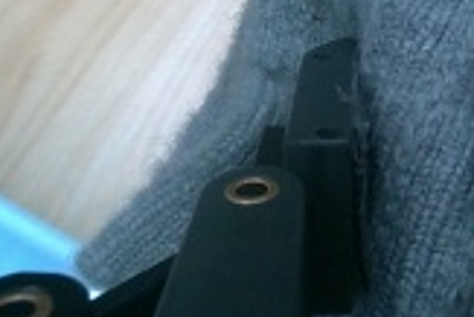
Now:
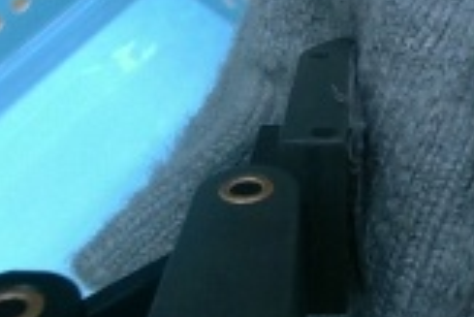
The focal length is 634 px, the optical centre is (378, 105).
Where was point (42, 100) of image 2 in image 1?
out of view
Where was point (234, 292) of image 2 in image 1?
on the gripper
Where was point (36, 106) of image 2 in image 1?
out of view
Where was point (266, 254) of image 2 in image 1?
on the gripper
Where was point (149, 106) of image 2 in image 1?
out of view
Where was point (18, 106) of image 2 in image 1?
out of view
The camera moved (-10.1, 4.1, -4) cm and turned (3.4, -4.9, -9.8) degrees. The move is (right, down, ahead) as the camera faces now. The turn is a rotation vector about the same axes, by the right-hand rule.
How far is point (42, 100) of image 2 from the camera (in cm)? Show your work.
Same point in image 1: out of view, so can't triangulate
Estimated depth ≈ 28.5 cm
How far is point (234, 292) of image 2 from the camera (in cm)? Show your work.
Same point in image 1: it moves with the camera, so can't triangulate
Estimated depth ≈ 5.7 cm
